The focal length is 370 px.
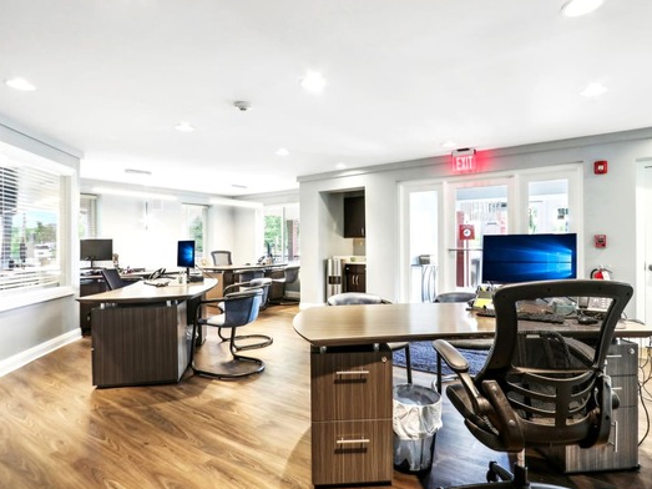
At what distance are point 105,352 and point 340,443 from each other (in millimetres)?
2398

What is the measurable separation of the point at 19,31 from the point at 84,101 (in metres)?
1.13

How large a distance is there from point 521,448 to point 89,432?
102 inches

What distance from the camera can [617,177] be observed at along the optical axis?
3.98 metres

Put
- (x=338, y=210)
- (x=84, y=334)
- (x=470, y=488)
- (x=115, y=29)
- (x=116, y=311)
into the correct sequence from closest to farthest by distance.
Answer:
(x=470, y=488)
(x=115, y=29)
(x=116, y=311)
(x=84, y=334)
(x=338, y=210)

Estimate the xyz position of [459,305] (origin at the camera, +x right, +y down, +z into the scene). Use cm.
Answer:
(98, 44, 263)

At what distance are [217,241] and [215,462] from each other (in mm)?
7649

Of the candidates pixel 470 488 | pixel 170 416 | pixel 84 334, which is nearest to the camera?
pixel 470 488

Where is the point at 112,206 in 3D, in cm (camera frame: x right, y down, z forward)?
(-417, -75, 754)

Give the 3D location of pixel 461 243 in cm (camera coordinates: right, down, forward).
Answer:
(198, -1, 521)

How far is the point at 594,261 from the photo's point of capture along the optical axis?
4137 millimetres

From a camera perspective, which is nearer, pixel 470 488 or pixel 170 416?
pixel 470 488

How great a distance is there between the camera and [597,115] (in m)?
3.45

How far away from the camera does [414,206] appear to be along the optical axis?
18.7 ft

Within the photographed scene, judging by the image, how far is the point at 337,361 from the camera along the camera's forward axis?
5.90ft

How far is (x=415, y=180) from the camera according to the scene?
5.54m

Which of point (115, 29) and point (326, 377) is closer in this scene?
point (326, 377)

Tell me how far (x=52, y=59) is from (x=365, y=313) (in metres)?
2.66

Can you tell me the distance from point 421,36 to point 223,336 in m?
4.38

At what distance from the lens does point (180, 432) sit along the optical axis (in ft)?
8.08

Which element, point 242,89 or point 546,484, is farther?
point 242,89

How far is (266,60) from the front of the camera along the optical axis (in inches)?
99.0

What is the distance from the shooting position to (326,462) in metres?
1.82
